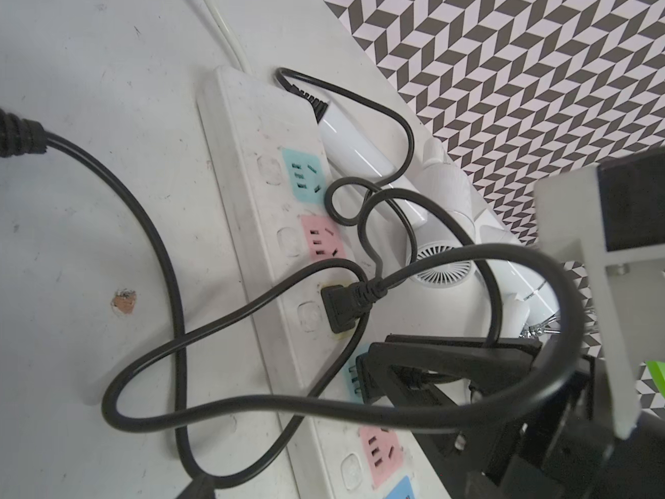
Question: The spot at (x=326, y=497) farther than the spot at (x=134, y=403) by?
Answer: About 2.8cm

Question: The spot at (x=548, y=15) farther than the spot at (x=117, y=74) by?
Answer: About 26.1cm

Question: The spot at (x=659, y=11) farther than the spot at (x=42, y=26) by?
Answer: About 28.9cm

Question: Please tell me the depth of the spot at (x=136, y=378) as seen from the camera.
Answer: About 14.8cm

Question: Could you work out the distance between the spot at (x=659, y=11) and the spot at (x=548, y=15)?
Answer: About 13.5cm

